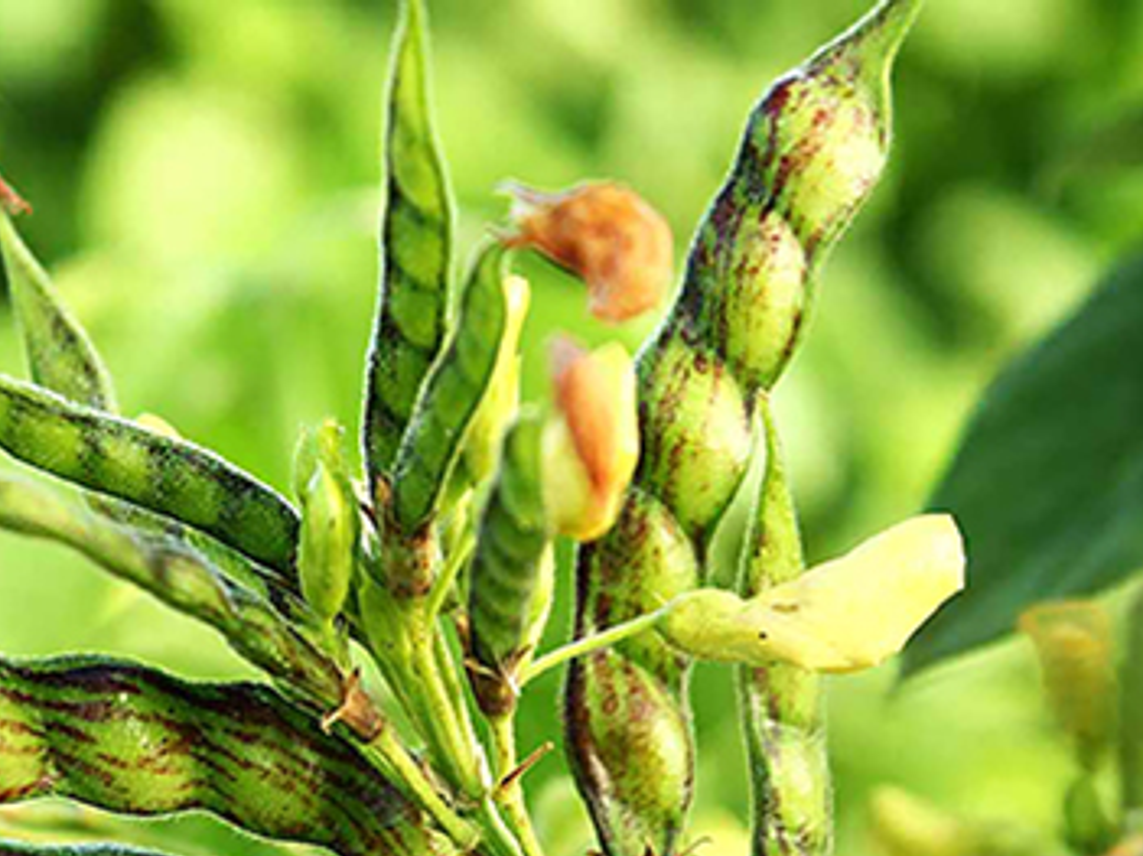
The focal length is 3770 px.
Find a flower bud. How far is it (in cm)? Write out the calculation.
Pixel: (832, 603)
Edge pixels: (675, 646), (962, 564)
Size in the image = sqrt((962 - 675)**2 + (646 - 564)**2) = 298 px
True size ~ 1.8 cm
Distance = focal length * true size / size in the image = 3770 * 1.8 / 298 = 22.8 cm
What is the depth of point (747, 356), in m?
0.238
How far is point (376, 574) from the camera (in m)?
0.227
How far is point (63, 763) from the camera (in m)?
0.228
